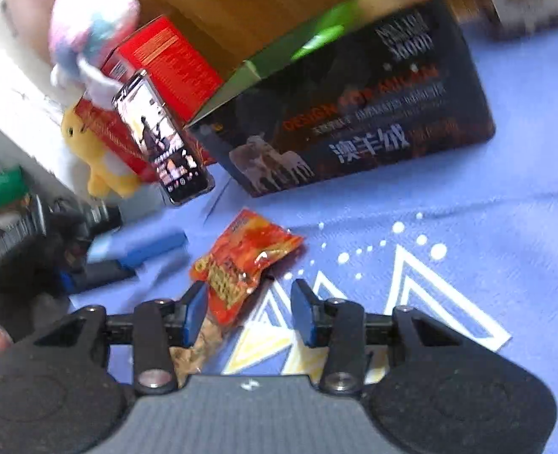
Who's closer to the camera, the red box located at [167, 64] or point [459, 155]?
Point [459, 155], by the look of it.
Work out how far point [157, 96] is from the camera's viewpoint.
It's 298 mm away.
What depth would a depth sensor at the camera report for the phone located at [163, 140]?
The camera is 328 mm from the phone located at [163, 140].
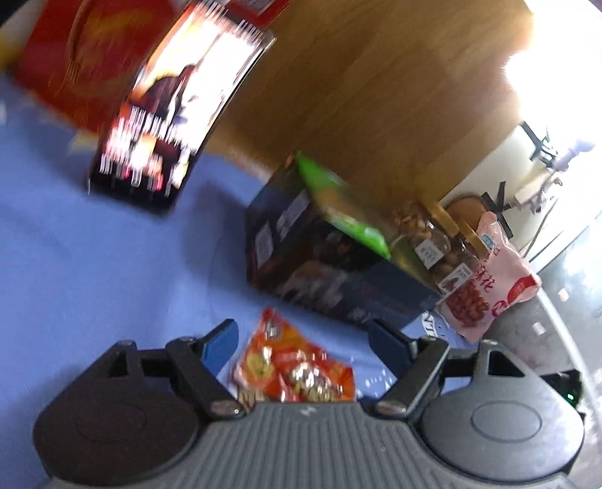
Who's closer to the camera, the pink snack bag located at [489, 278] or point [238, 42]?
Point [238, 42], by the look of it.
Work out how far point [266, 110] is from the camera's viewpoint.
It's 317 mm away.
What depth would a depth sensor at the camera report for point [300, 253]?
The camera is 198 mm from point [300, 253].
